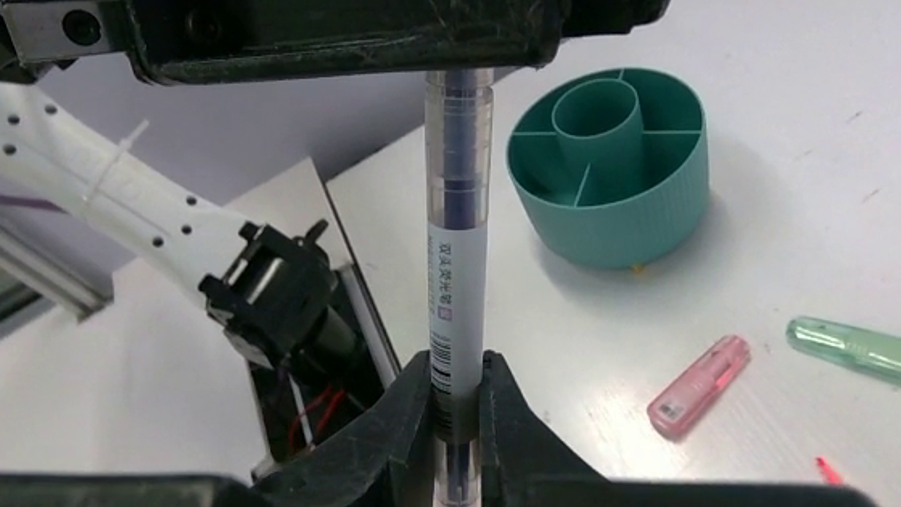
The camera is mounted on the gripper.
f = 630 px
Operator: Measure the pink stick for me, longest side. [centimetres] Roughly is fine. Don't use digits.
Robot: nine centimetres
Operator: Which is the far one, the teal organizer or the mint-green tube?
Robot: the teal organizer
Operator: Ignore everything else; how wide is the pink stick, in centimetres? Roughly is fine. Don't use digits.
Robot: three centimetres
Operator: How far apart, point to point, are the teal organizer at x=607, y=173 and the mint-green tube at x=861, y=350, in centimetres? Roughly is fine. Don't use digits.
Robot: twenty centimetres
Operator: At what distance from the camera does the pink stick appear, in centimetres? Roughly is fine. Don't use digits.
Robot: forty-two centimetres
